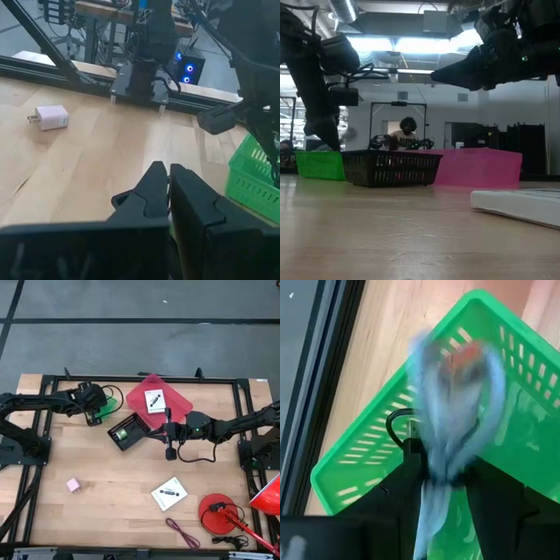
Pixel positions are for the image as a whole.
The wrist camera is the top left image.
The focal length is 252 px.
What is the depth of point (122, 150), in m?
0.41
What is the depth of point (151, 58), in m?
0.50
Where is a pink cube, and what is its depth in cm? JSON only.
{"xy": [48, 117], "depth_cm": 40.4}
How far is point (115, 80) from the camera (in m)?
0.57
